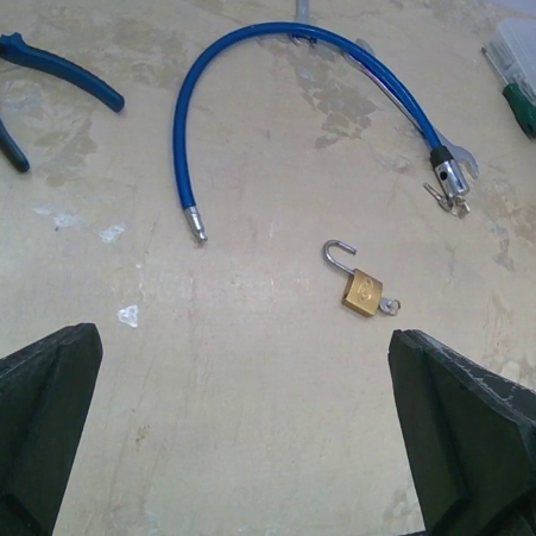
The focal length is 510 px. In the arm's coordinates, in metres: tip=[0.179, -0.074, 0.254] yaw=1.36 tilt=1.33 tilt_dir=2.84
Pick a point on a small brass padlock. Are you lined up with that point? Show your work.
Small brass padlock: pixel (365, 301)
Going straight down, the gripper lands at: (130, 442)
Error right in the picture ≈ 0.194 m
Error up in the picture ≈ 0.130 m
Picture right, in the arm's axes = (cos(yaw), sin(yaw)) = (cos(1.36), sin(1.36)) = (0.209, 0.978)
Picture up, in the arm's axes = (-sin(yaw), cos(yaw)) = (-0.978, 0.209)
Move = error right * picture right + error up * picture up = 0.194 * (0.209, 0.978) + 0.130 * (-0.978, 0.209) = (-0.087, 0.217) m
New position = tip + move = (0.179, -0.074) + (-0.087, 0.217) = (0.092, 0.143) m
Length of the move = sqrt((-0.087)^2 + 0.217^2) = 0.234 m
Lined up (within 0.02 m)? 0.234 >= 0.02, so no
